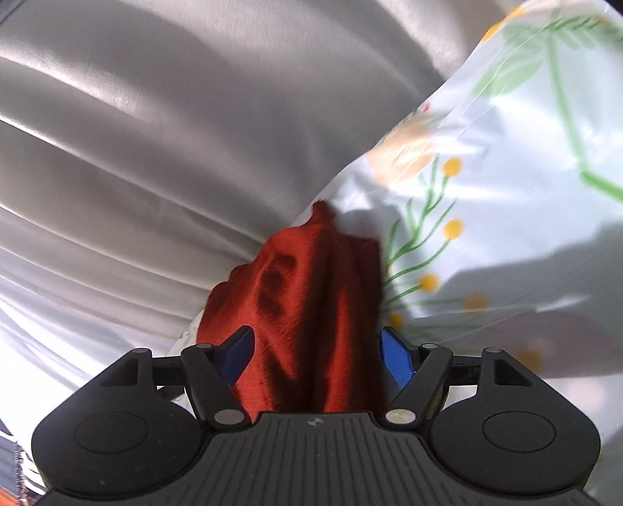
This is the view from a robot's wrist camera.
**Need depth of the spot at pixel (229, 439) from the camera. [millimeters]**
It's 49 mm away.

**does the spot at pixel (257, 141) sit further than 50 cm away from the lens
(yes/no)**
No

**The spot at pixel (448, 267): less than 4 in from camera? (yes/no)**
No

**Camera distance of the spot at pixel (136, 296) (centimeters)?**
The depth is 51.6 cm.

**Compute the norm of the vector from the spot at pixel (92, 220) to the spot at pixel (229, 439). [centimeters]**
That's roughly 44.3 cm.

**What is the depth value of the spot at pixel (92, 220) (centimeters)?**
Depth: 33.9 cm.

